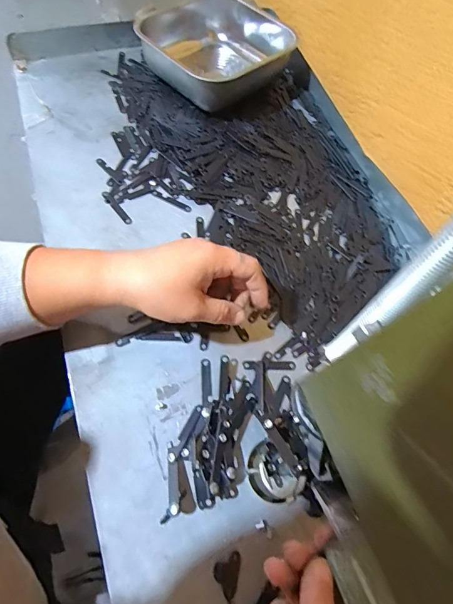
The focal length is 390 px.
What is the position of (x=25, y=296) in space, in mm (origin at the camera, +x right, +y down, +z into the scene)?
(-151, -6, 290)

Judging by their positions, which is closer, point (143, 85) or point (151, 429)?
point (151, 429)

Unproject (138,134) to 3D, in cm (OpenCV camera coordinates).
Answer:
(-11.5, -22.0, 48.5)

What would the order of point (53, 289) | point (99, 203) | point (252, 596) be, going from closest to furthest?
point (53, 289)
point (252, 596)
point (99, 203)

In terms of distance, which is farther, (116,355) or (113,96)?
(113,96)

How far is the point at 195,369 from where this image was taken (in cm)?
38.1

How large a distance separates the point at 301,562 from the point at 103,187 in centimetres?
39.7

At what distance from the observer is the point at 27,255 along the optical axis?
295mm

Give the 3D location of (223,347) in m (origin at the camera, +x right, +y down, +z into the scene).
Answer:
(-0.003, 0.042, 0.394)

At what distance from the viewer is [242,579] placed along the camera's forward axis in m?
0.330

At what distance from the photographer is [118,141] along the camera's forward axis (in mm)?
475

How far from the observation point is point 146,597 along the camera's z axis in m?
0.313

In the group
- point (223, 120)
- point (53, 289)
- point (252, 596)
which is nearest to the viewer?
point (53, 289)

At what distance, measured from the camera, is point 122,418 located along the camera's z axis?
0.358m

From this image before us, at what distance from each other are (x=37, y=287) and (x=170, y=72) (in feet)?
1.160

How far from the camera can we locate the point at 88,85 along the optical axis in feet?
1.684

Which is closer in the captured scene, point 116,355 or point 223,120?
point 116,355

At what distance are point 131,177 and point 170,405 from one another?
0.878 feet

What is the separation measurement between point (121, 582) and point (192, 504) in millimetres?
70

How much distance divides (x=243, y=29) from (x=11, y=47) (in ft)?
1.100

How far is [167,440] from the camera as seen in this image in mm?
356

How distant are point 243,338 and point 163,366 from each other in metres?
0.083

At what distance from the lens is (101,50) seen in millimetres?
528
